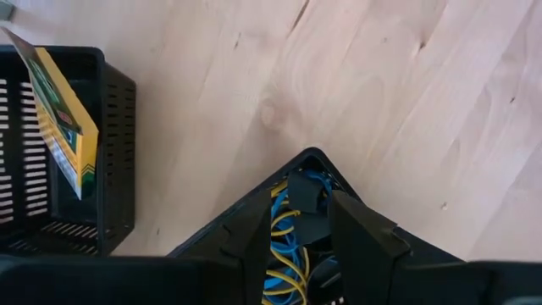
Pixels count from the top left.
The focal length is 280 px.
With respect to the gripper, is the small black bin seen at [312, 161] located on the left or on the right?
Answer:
right
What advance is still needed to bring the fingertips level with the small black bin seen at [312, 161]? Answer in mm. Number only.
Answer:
53
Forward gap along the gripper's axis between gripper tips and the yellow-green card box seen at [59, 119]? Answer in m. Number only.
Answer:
0.060
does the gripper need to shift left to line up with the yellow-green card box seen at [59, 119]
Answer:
yes
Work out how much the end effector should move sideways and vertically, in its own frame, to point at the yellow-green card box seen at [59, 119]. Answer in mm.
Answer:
136 left; 20 up
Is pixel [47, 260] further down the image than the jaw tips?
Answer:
yes
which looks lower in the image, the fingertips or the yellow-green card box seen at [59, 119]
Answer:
the fingertips
